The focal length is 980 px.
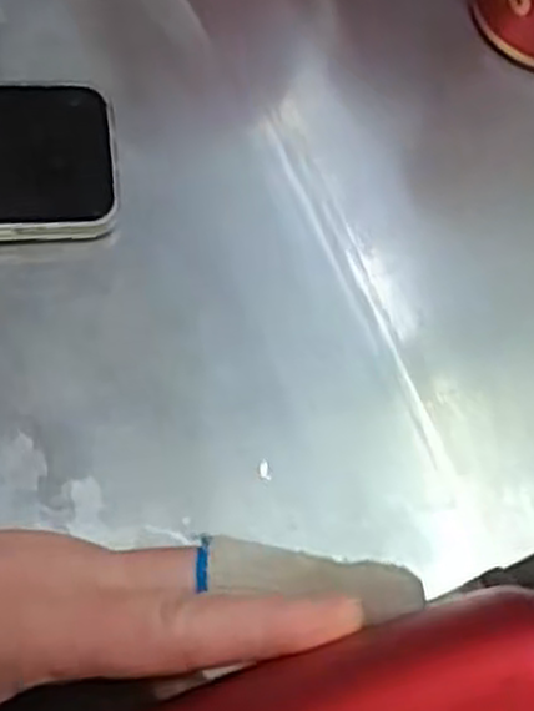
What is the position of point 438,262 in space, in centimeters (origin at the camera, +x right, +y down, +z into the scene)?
(10.8, -6.1, 63.4)

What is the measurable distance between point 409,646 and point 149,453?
143 mm

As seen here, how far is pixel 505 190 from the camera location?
0.580 meters

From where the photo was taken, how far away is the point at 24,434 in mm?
357

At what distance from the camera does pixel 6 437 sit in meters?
0.356

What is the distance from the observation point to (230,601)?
25.5 cm

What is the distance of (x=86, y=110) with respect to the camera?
404 mm

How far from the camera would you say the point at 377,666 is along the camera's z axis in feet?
0.788

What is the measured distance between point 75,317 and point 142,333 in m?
0.028

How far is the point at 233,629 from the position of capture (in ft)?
0.823

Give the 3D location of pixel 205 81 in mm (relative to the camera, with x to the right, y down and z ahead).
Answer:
(-28, -126, 438)

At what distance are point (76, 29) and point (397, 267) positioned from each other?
0.282 meters

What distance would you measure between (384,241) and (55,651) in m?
0.429

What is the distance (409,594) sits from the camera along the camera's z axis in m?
0.264

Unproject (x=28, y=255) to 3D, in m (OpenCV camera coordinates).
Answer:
(-0.098, -0.041, 0.392)

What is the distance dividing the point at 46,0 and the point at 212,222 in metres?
0.147

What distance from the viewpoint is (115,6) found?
1.467 ft
